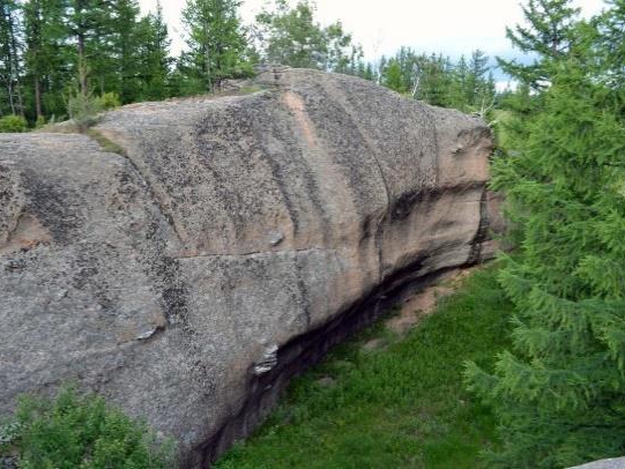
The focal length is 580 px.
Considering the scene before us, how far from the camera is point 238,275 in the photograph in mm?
12081

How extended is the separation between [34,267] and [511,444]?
8.64 metres

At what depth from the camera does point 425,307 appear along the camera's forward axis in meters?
18.5

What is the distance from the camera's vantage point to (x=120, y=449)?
6878mm

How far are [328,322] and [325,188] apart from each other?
3.32 meters

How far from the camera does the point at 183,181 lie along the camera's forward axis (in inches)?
465

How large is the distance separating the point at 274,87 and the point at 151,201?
214 inches

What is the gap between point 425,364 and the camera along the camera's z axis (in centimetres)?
1566

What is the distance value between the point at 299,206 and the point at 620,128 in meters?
7.30

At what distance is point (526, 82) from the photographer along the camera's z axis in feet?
61.5

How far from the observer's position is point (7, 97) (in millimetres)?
38197

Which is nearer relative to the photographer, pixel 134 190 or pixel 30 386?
pixel 30 386

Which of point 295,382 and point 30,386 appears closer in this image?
point 30,386

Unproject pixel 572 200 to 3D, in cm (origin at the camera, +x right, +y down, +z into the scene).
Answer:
(396, -52, 893)

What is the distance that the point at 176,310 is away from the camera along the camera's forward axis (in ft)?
35.7

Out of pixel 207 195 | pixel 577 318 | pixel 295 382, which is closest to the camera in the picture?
pixel 577 318

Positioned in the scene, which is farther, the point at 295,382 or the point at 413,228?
the point at 413,228

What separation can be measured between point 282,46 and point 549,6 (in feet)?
88.8

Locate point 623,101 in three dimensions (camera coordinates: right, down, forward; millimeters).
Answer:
(4352, -1869, 8211)

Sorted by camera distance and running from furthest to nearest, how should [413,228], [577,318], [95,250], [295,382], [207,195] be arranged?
[413,228], [295,382], [207,195], [95,250], [577,318]

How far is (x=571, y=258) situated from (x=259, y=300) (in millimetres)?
6179

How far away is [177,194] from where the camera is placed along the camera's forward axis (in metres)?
11.6

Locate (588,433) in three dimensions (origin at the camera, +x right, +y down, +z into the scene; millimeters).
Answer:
(4362, 3148, 9258)
